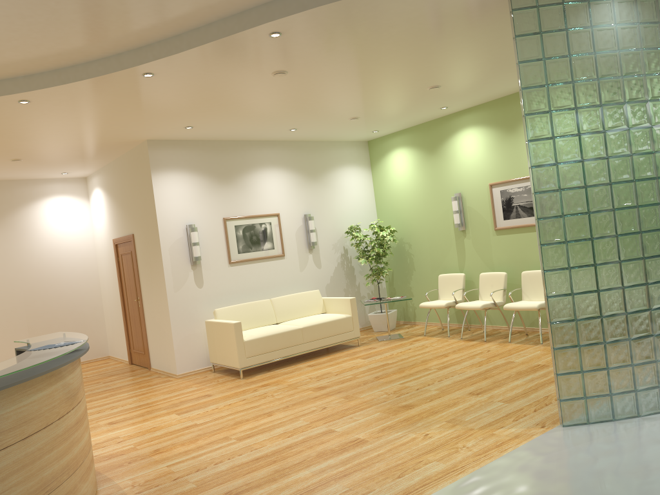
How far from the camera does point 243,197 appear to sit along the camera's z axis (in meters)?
8.80

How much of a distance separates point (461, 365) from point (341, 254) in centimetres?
371

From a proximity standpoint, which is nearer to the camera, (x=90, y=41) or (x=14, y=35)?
(x=14, y=35)

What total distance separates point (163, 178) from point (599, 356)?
19.7ft

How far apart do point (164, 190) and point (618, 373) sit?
6096 mm

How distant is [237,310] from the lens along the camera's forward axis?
26.9ft

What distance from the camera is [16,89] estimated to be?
17.3 feet

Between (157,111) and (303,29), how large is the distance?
2.60 m

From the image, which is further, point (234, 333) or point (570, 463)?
point (234, 333)

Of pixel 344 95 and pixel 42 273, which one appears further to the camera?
pixel 42 273

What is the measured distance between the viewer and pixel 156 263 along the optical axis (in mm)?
8160

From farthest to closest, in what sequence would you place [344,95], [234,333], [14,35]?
[234,333]
[344,95]
[14,35]

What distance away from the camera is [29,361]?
3510 mm

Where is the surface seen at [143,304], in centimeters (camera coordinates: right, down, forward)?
(-286, 88, 878)

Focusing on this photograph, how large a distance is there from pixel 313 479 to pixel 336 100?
4635 mm

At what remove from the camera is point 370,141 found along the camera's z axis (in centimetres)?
1037

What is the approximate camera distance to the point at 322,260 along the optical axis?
31.6 feet

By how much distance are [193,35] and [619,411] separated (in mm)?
4490

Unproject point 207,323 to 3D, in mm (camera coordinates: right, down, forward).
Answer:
(-1711, 1061, 8009)

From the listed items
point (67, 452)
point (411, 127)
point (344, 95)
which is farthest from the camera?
point (411, 127)

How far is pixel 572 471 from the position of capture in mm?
3610

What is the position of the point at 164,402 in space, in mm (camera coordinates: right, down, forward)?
(-1947, 1818, 6705)

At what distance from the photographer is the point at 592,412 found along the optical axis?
172 inches
